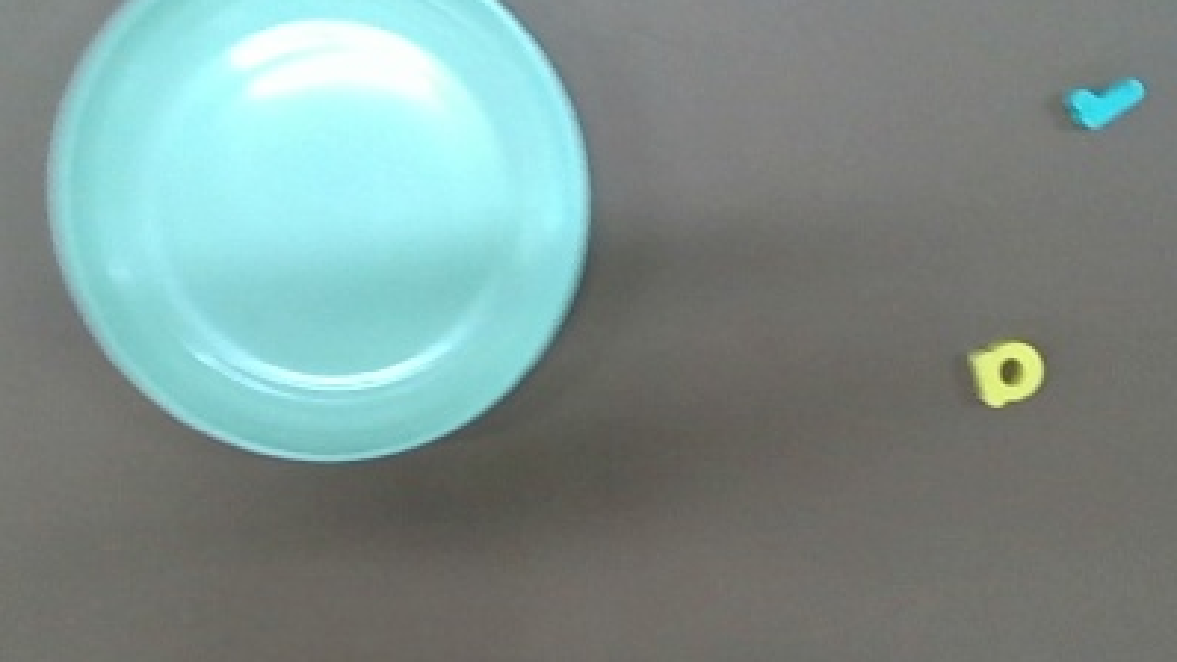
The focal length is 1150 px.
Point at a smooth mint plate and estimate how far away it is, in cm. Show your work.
Location: (320, 193)
Edge pixels: (48, 196), (587, 196)
Span in pixels = 587 - 48 = 539 px
True span: about 19.9 cm
Distance from the camera = focal length * true span / span in pixels = 1150 * 19.9 / 539 = 42.5 cm
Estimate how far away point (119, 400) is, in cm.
46.7
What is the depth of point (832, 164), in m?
0.447
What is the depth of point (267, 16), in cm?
42.7
